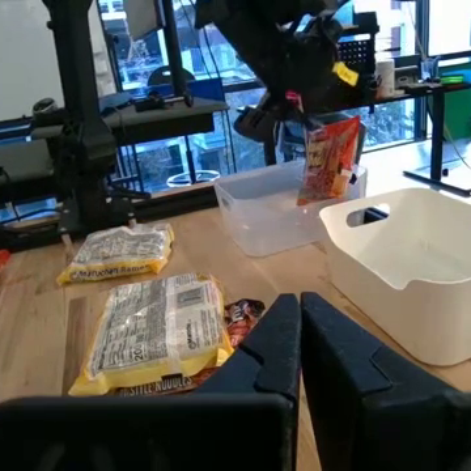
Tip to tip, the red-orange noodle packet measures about 11 cm.
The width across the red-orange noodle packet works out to 7 cm.
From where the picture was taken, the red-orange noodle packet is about 59 cm away.
